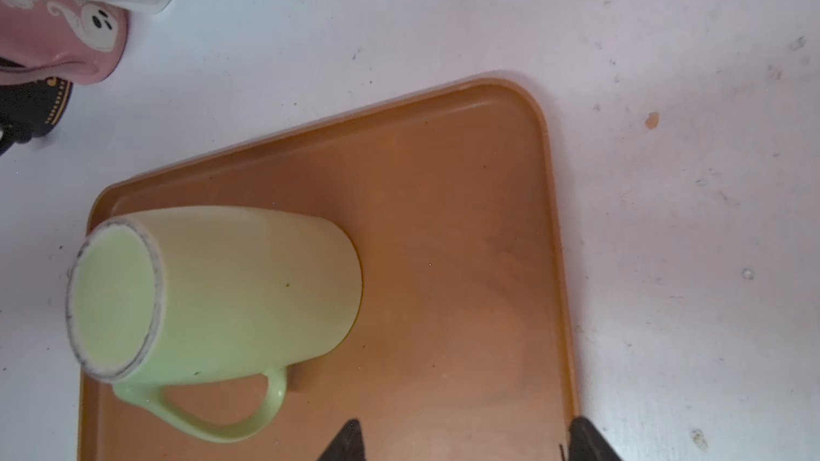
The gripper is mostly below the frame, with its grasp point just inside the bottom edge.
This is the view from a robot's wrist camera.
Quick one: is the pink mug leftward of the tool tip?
yes
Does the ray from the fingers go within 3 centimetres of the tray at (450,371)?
no
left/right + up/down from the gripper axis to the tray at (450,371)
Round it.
left 1 centimetre, down 7 centimetres
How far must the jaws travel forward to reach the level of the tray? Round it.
approximately 9 centimetres
